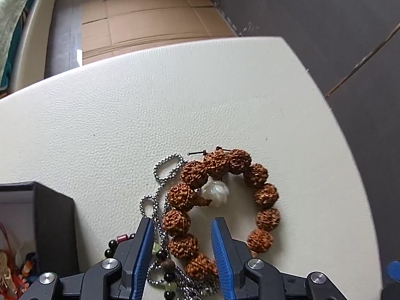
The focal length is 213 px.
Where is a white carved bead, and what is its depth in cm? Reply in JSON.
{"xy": [215, 192], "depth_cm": 14.4}
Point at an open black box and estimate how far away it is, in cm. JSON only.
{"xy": [54, 225], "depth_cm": 10.6}
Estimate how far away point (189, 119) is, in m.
0.173
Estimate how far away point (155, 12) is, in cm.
82.9
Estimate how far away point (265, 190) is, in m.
0.149
